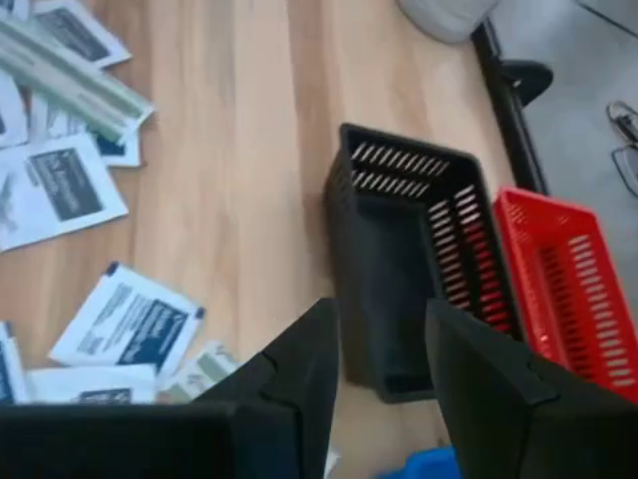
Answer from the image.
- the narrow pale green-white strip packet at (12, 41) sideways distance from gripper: Left by 183 mm
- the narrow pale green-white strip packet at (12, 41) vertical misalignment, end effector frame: Up by 74 mm
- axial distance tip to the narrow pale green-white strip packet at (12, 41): 149 mm
